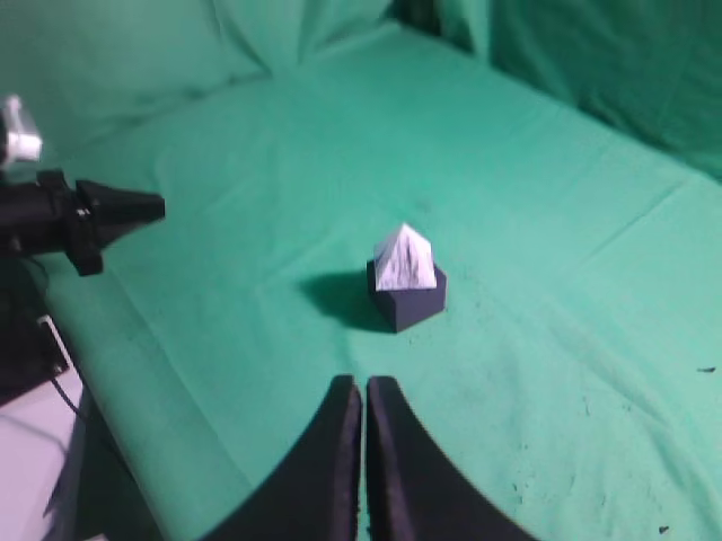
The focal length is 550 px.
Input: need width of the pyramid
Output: About 56 mm.
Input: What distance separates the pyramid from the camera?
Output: About 537 mm.
